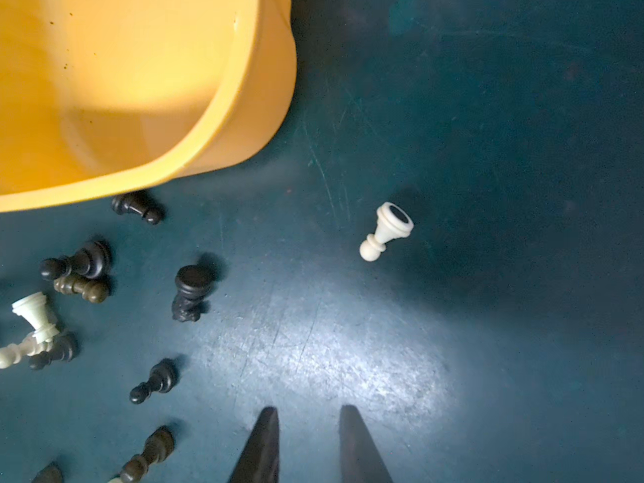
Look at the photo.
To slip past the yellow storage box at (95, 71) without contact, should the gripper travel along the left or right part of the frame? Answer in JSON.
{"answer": "right"}
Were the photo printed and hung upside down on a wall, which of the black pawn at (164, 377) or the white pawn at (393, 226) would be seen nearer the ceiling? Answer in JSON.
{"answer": "the black pawn"}
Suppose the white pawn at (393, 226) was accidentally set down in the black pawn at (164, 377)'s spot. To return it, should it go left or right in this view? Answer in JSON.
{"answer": "right"}
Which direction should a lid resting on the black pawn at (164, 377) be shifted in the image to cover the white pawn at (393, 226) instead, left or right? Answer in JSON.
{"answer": "right"}
